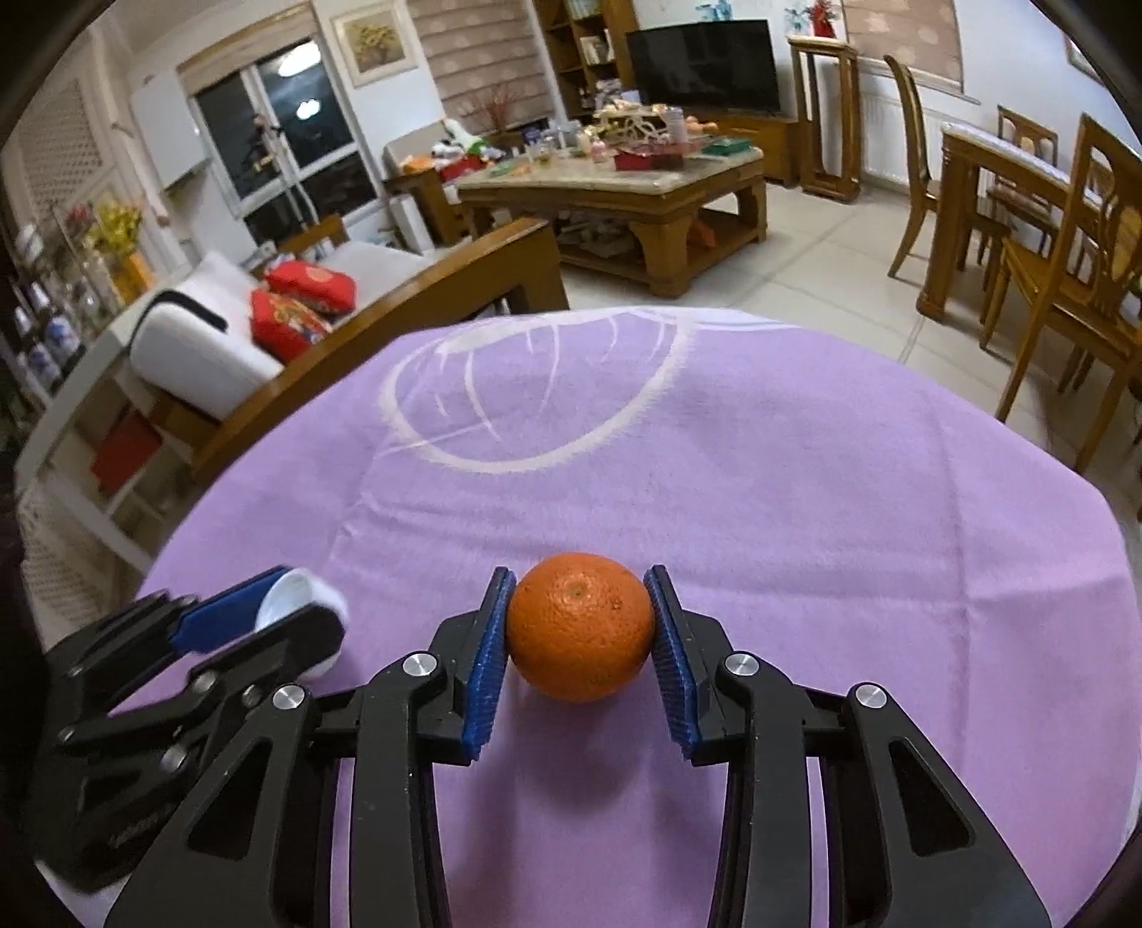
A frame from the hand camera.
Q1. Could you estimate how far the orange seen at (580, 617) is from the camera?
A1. It's roughly 9.5 centimetres from the lens.

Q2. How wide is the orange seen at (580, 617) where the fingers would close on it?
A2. Best guess: 3.4 centimetres.

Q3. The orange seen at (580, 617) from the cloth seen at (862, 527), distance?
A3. Close to 9.9 centimetres.

